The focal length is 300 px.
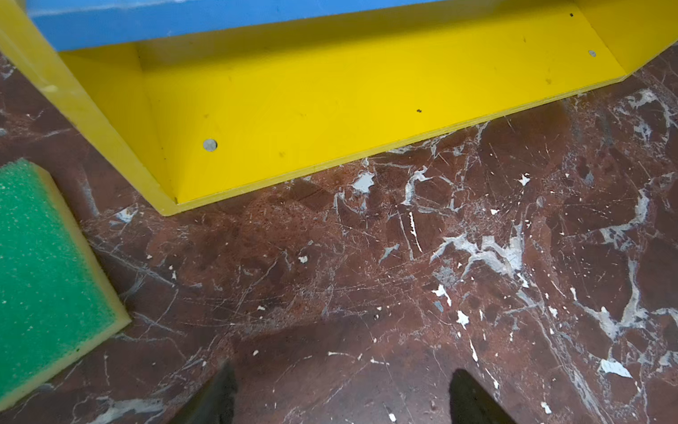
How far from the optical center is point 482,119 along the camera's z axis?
28.8 cm

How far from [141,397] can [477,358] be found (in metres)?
0.221

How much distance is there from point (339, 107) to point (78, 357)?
0.234m

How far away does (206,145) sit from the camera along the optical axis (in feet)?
0.726

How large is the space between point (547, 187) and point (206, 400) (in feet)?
1.044

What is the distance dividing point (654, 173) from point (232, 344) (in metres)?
0.441

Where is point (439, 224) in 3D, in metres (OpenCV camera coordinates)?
(0.084, 0.010, 0.250)

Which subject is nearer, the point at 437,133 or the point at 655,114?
the point at 437,133

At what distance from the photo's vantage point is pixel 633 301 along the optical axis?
0.855 feet

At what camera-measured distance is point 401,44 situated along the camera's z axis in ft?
0.961

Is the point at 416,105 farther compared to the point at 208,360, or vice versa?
the point at 416,105

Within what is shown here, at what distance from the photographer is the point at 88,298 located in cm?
17.1

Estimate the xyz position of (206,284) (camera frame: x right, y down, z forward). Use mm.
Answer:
(-89, 46, 202)

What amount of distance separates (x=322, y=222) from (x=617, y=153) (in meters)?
0.328

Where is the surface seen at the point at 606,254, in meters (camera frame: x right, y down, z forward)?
(0.243, 0.037, 0.272)

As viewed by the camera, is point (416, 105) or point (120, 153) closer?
point (120, 153)

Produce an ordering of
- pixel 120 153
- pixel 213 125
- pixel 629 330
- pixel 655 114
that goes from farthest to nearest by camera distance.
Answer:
1. pixel 655 114
2. pixel 629 330
3. pixel 213 125
4. pixel 120 153

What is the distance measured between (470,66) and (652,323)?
0.269 meters

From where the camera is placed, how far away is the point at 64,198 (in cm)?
20.4

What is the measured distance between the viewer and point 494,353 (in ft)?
0.730

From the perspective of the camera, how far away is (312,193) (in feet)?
0.781

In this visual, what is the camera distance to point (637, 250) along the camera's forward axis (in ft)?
0.920

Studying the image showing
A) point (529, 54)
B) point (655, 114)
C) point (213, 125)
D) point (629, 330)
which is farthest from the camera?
point (655, 114)
